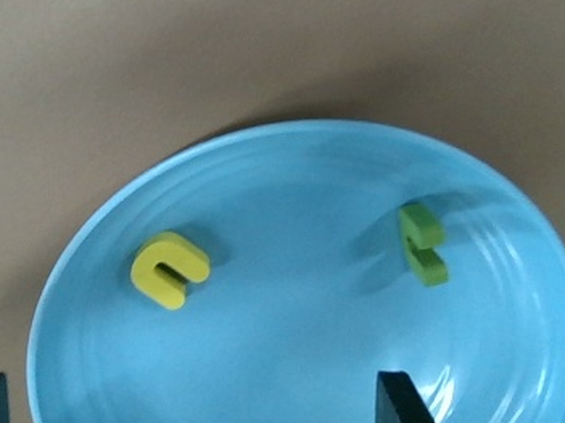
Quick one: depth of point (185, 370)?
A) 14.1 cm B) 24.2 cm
B
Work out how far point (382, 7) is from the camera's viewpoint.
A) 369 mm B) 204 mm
B
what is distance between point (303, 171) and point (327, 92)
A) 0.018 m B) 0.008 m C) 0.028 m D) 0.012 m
C
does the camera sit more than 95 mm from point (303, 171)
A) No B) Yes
B
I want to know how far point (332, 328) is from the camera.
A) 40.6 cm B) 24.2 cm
B
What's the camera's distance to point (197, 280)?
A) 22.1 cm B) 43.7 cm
A
